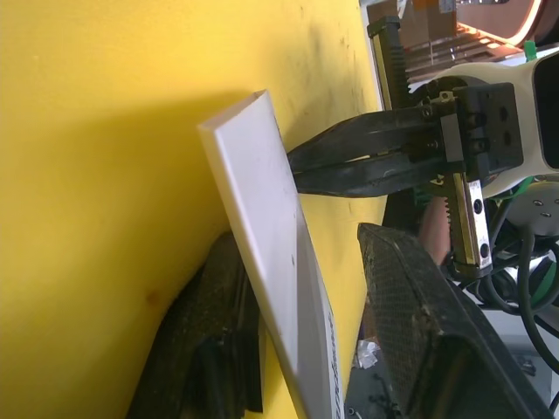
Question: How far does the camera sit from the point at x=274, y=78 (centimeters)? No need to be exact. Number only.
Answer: 13

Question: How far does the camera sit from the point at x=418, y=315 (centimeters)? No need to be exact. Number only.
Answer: 6

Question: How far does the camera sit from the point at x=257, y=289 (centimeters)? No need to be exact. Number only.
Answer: 6

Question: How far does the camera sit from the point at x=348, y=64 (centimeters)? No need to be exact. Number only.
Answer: 24

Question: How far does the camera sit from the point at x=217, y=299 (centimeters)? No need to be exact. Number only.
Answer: 6

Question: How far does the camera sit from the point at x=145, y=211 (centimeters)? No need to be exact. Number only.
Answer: 7

